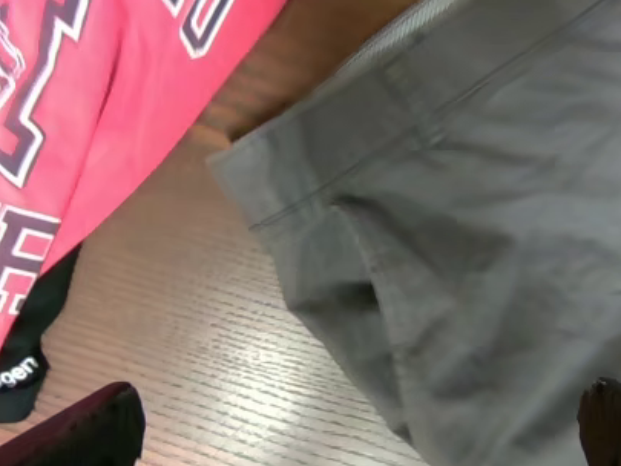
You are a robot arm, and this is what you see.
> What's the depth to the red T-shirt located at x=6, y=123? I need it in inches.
approximately 9.7in
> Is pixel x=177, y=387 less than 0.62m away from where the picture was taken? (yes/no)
yes
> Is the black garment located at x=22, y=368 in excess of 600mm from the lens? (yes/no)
no
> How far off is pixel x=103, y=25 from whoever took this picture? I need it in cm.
approximately 24.0cm
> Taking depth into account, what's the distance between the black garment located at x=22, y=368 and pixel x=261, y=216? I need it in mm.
approximately 144mm
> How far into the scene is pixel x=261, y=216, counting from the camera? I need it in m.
approximately 0.258m
